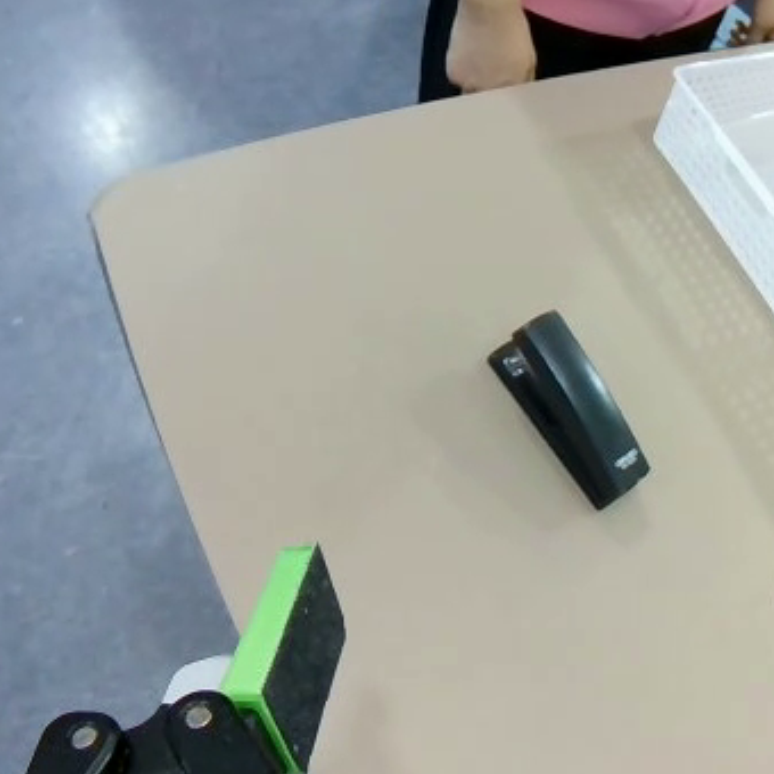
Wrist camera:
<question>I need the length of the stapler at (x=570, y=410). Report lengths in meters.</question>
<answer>About 0.114 meters.</answer>
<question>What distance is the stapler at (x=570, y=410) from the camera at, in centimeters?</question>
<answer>About 46.6 centimeters.</answer>
